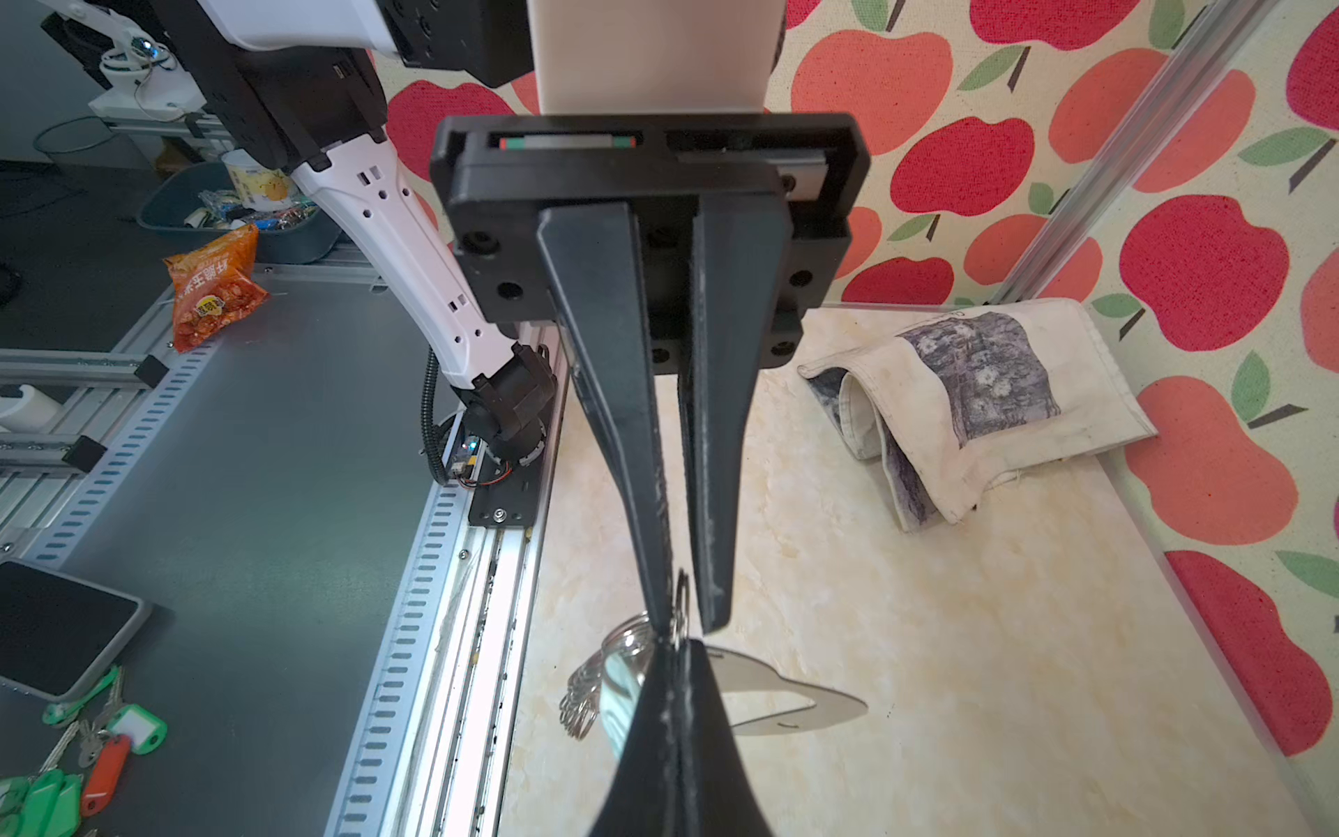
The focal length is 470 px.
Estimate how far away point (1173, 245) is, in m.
0.56
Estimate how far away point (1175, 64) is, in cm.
53.3
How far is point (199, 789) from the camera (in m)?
0.38
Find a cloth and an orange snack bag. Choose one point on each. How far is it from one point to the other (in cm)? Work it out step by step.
Cloth: pixel (992, 390), depth ≈ 57.7 cm
Orange snack bag: pixel (220, 294), depth ≈ 61.6 cm
Gap across the image ≈ 99.7 cm
Depth gap = 61.6 - 57.7 = 3.9 cm
Straight-line distance = sqrt(gap across the image^2 + depth gap^2) = sqrt(99.7^2 + 3.9^2) = 99.8 cm
